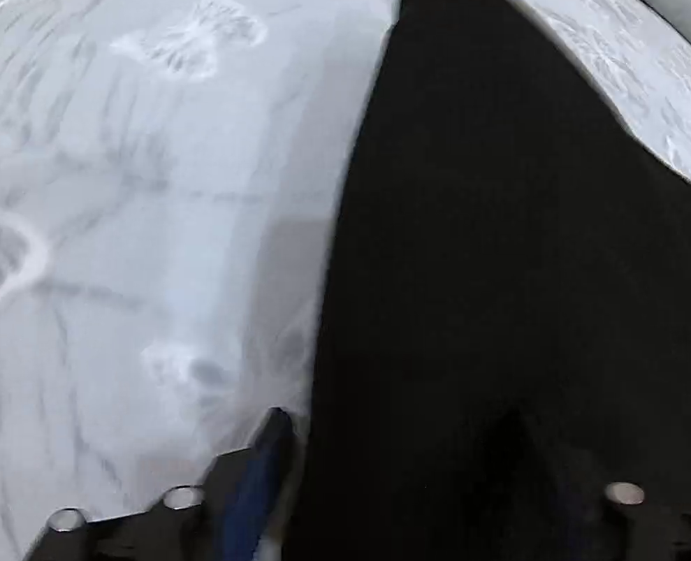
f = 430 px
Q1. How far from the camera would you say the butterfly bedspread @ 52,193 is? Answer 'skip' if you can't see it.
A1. 132 mm

